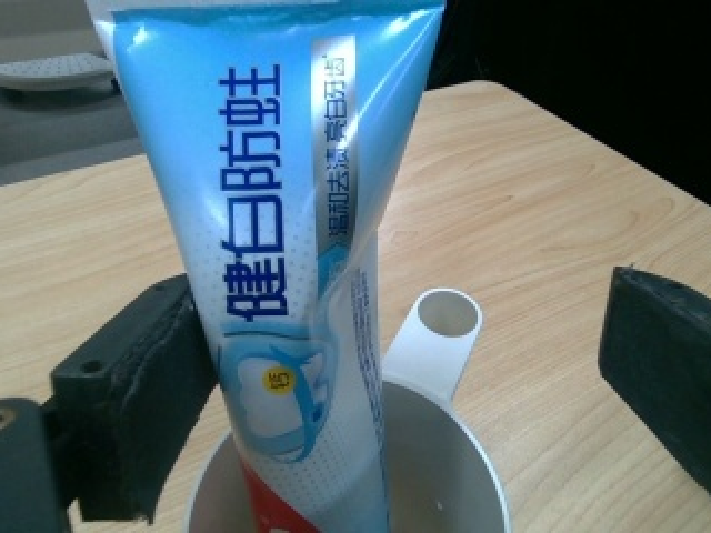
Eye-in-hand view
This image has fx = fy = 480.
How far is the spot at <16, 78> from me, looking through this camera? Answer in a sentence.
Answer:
From the viewpoint of this photo, the spot at <16, 78> is 156.2 cm away.
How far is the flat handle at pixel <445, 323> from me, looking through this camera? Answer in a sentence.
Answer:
From the viewpoint of this photo, the flat handle at pixel <445, 323> is 15.6 cm away.
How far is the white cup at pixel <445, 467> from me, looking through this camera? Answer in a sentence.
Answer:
From the viewpoint of this photo, the white cup at pixel <445, 467> is 13.7 cm away.
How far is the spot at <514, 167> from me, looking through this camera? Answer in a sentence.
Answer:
From the viewpoint of this photo, the spot at <514, 167> is 40.0 cm away.
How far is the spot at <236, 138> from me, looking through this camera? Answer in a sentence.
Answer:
From the viewpoint of this photo, the spot at <236, 138> is 6.7 cm away.
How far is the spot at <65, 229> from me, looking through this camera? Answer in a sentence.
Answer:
From the viewpoint of this photo, the spot at <65, 229> is 32.5 cm away.
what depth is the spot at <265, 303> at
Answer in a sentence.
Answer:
The z-distance from the camera to the spot at <265, 303> is 7.3 cm.
